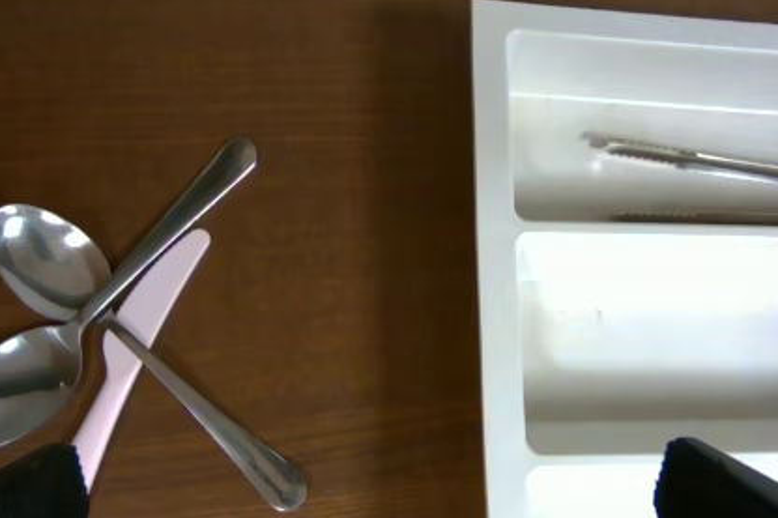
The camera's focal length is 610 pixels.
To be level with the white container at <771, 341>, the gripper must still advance 203mm.
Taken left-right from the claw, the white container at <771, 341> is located 214mm to the right.
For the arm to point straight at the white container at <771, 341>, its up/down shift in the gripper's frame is 111mm down.
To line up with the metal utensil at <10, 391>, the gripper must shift left.
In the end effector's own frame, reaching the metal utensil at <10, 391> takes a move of 160mm to the left, 96mm down and 141mm forward.
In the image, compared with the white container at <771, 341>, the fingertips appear lower.
